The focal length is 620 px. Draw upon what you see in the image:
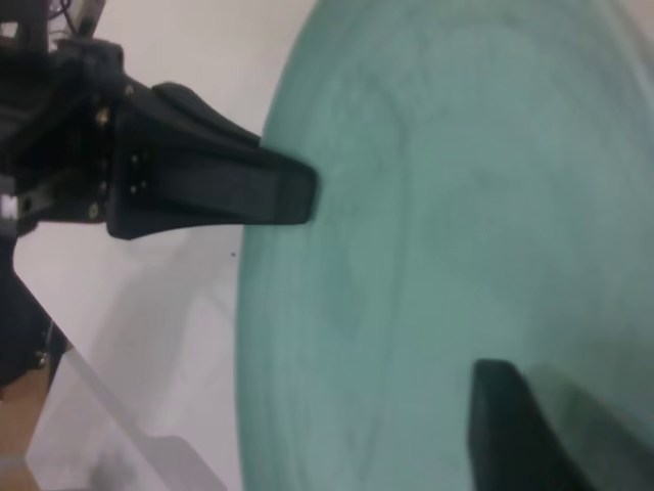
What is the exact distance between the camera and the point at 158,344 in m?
0.487

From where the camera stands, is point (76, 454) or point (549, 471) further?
point (76, 454)

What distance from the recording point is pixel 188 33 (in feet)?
1.798

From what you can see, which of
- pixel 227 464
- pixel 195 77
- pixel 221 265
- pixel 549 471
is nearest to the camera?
pixel 549 471

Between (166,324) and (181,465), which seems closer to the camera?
(181,465)

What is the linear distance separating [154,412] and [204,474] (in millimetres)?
77

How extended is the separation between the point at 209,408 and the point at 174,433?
0.139 feet

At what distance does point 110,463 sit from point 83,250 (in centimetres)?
21.6

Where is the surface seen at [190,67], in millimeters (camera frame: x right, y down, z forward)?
(-111, -156, 532)

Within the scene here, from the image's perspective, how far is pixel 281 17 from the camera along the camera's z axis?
1.502ft

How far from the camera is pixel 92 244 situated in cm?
60.1

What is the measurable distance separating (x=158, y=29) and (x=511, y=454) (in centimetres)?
57.8

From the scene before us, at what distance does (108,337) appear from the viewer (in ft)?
1.777

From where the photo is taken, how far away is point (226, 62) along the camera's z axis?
49.8 cm

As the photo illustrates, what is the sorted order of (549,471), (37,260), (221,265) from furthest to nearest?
(37,260)
(221,265)
(549,471)

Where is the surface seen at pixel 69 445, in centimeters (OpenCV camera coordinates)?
(-21.9, 17.0, 54.7)

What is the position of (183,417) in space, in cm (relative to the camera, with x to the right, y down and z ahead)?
(-9.9, 11.9, 44.6)

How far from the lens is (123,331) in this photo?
20.78 inches

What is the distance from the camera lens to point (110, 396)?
20.37 inches

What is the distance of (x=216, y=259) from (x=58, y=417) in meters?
0.243

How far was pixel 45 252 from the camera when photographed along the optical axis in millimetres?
671

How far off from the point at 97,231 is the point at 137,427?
8.16 inches

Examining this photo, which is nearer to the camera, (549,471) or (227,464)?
(549,471)
